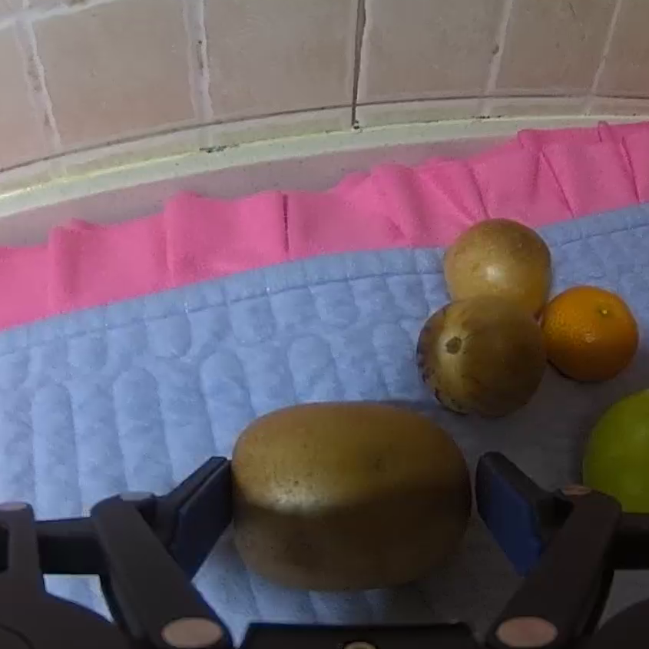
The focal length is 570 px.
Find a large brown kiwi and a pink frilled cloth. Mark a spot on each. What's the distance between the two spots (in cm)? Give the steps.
Large brown kiwi: at (352, 493), depth ~ 12.8 cm
Pink frilled cloth: at (279, 229), depth ~ 23.3 cm
Gap across the image ~ 8.5 cm
Depth gap = 23.3 - 12.8 = 10.5 cm
Straight-line distance = sqrt(gap across the image**2 + depth gap**2) = sqrt(8.5**2 + 10.5**2) = 13.5 cm
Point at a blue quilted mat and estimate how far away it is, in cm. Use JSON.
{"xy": [50, 375], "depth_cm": 18.8}
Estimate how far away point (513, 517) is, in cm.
11.2
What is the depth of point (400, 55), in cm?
26.1
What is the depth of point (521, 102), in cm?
30.3
